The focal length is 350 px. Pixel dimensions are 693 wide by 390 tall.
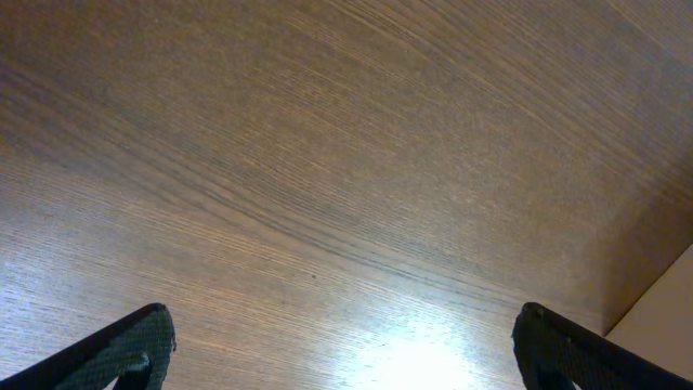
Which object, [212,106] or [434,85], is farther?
[434,85]

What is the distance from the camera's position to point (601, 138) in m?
0.30

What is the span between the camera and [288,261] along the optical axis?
10.78 inches

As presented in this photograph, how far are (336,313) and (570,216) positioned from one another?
23.0 cm

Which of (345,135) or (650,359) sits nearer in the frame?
(345,135)

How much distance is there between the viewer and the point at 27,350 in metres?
0.25

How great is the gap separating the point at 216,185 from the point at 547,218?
0.28 m

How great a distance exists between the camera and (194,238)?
0.25 m

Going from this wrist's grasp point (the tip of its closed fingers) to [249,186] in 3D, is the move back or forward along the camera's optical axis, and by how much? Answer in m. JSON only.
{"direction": "forward", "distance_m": 0.157}

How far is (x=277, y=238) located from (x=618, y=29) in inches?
12.63

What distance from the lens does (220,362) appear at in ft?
0.93

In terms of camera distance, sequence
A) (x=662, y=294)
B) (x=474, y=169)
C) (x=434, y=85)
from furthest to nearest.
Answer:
(x=662, y=294), (x=474, y=169), (x=434, y=85)

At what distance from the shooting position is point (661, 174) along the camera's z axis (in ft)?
1.08

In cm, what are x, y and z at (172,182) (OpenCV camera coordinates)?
(-12.1, -0.9, 24.1)

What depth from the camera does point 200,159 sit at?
241mm

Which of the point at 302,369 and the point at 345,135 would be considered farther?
the point at 302,369

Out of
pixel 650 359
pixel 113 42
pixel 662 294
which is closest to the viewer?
pixel 113 42

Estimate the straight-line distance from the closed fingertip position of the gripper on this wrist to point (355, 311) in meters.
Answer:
0.21

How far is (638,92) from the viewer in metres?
0.30

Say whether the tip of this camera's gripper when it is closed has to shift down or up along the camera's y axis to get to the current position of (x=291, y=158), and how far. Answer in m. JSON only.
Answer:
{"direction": "up", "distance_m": 0.060}

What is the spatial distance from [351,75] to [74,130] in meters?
0.18

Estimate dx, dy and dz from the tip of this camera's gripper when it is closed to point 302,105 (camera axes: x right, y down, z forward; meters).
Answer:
(-0.031, -0.097, 0.150)

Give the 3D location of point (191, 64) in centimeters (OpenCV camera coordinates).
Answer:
(-10.1, -8.5, 22.5)

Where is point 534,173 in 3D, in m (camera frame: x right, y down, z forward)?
(0.160, -0.019, 0.300)

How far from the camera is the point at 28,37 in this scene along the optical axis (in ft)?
0.67

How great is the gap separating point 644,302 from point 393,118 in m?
0.33

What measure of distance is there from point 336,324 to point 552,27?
294 millimetres
